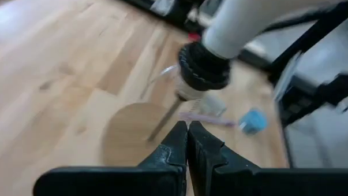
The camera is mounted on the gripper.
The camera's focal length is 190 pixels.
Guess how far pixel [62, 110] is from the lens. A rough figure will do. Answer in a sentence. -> I'd say 298 millimetres.
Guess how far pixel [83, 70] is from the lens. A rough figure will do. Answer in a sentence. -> I'd say 357 millimetres.
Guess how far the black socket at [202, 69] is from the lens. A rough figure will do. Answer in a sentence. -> I'd say 194 millimetres.
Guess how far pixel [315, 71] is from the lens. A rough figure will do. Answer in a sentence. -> I'd say 2474 millimetres.
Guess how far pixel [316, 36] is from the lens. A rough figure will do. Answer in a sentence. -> I'd say 501 millimetres.
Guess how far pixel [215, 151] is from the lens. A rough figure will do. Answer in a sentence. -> I'd say 68 millimetres.
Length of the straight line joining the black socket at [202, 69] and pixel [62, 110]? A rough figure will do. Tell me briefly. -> Around 240 millimetres, point to point.
